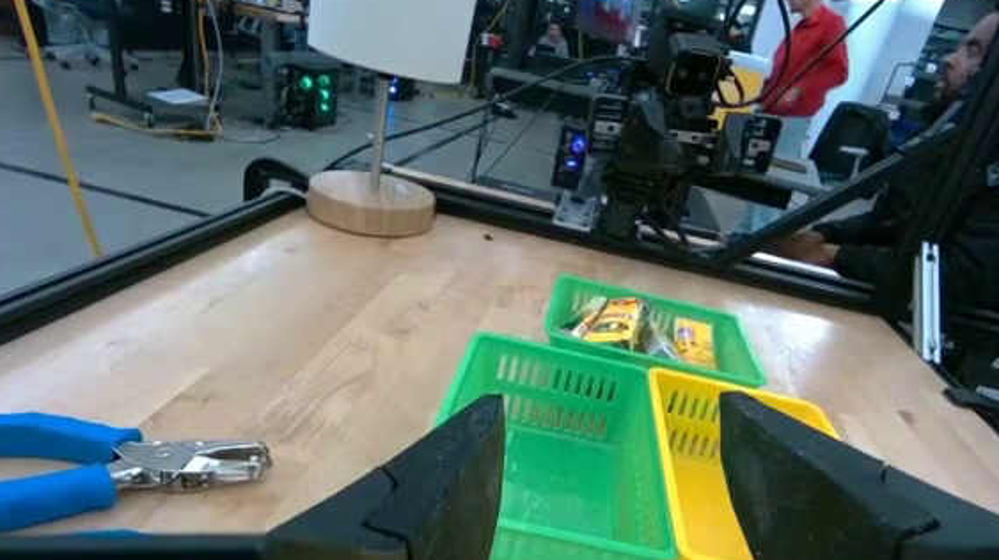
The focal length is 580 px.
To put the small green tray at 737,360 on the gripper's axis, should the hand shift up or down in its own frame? down
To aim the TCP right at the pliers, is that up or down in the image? down
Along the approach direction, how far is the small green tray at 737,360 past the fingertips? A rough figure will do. 0.29 m
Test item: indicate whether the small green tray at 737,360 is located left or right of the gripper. right
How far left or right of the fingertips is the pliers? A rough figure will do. left by 0.18 m
